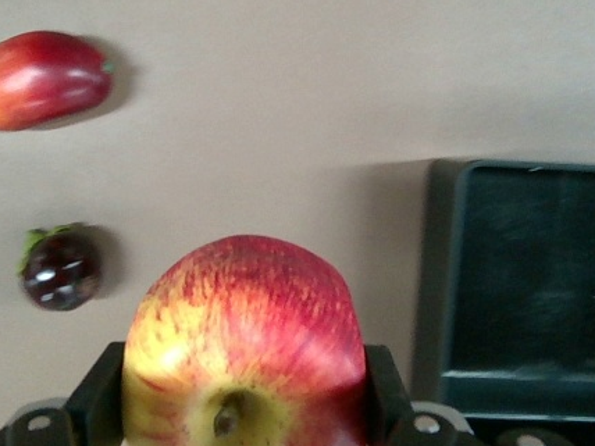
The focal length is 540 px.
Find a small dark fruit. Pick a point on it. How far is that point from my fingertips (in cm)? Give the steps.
Where the fingertips would meet: pixel (247, 384), depth ≈ 16.4 cm
Small dark fruit: pixel (61, 267), depth ≈ 39.2 cm
Forward = object depth − fingertip depth = 39.2 − 16.4 = 22.8 cm
Right of the fingertips ≈ -15.0 cm
Down from the fingertips ≈ 0.1 cm
Straight-line distance = √(forward² + right² + down²) = √(22.8² + (-15.0)² + 0.1²) = 27.3 cm
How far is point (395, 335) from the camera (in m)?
0.450
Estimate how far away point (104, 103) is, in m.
0.421
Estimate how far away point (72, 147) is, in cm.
42.7
